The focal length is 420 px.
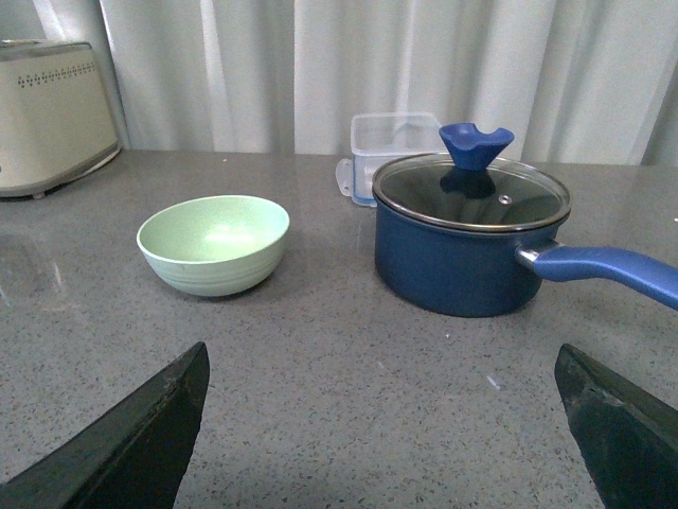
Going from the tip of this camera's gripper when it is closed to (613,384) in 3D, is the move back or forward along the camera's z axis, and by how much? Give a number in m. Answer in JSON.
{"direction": "back", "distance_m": 0.018}

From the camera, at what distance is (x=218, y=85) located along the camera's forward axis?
709 millimetres

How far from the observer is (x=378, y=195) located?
0.36m

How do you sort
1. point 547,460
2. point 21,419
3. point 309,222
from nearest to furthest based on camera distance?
point 547,460 < point 21,419 < point 309,222

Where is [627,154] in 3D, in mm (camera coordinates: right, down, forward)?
(490, -179, 710)

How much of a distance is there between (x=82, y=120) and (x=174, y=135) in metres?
0.15

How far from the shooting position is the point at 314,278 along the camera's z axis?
0.41m

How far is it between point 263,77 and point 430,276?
1.713ft

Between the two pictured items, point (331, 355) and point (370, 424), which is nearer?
point (370, 424)

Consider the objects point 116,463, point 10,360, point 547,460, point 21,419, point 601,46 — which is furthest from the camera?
point 601,46

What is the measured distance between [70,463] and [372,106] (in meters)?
0.73

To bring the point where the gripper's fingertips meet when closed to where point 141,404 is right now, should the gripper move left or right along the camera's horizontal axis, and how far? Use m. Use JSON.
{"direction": "left", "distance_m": 0.044}

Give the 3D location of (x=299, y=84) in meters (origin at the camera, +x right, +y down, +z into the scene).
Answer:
(-0.067, -0.291, 0.698)

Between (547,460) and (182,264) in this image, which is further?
(182,264)

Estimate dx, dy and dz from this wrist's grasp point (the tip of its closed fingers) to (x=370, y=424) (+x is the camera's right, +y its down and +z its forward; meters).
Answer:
(0.012, 0.082, 0.165)

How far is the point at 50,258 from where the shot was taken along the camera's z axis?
0.45 m

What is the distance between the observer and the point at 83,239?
484mm

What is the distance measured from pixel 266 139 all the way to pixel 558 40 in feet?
1.64

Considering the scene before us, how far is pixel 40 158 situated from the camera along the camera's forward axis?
574 millimetres

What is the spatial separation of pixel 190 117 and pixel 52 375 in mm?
579

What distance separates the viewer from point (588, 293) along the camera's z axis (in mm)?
388

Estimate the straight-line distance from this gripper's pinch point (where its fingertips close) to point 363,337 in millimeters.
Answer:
240

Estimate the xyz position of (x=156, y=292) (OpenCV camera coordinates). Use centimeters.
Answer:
(-17.0, 3.0, 39.1)

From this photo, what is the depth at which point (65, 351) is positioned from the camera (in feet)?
1.06

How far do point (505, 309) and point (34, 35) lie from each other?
83.7 cm

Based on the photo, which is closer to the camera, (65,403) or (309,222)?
(65,403)

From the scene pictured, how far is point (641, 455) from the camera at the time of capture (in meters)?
0.07
